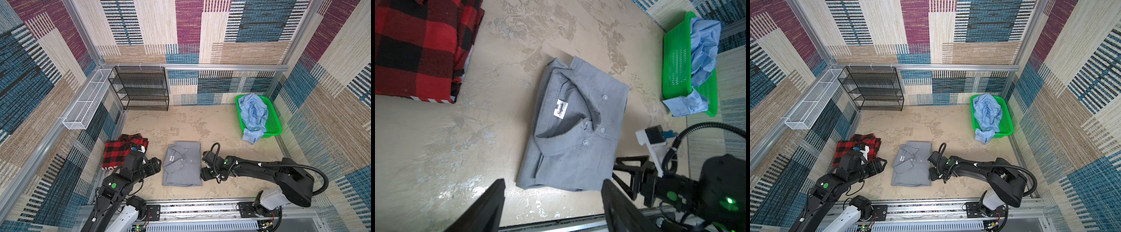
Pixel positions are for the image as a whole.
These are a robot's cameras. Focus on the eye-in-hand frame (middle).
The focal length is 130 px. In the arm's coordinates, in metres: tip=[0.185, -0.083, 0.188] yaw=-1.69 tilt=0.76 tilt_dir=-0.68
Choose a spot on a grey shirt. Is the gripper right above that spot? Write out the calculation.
Grey shirt: pixel (575, 130)
Where the gripper would land: (510, 154)
Offset right in the picture ≈ 0.110 m
Offset up in the picture ≈ 0.042 m
Picture right, in the arm's axes = (cos(yaw), sin(yaw)) = (cos(-1.69), sin(-1.69)) = (-0.119, -0.993)
Picture up, in the arm's axes = (-sin(yaw), cos(yaw)) = (0.993, -0.119)
Move = offset right * picture right + offset up * picture up = 0.110 * (-0.119, -0.993) + 0.042 * (0.993, -0.119) = (0.029, -0.114) m
Goal = tip + move = (0.185, -0.083) + (0.029, -0.114) = (0.214, -0.197) m
Length of the move = sqrt(0.029^2 + (-0.114)^2) = 0.118 m
Lined up (within 0.02 m)? 0.118 >= 0.02, so no
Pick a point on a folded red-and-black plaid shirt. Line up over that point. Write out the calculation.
Folded red-and-black plaid shirt: pixel (415, 50)
Where the gripper would land: (510, 154)
Offset right in the picture ≈ -0.138 m
Offset up in the picture ≈ 0.143 m
Picture right, in the arm's axes = (cos(yaw), sin(yaw)) = (cos(-1.69), sin(-1.69)) = (-0.119, -0.993)
Picture up, in the arm's axes = (-sin(yaw), cos(yaw)) = (0.993, -0.119)
Move = offset right * picture right + offset up * picture up = -0.138 * (-0.119, -0.993) + 0.143 * (0.993, -0.119) = (0.158, 0.120) m
Goal = tip + move = (0.185, -0.083) + (0.158, 0.120) = (0.343, 0.037) m
Length of the move = sqrt(0.158^2 + 0.120^2) = 0.198 m
Lined up before the move (within 0.02 m)? 0.198 >= 0.02, so no
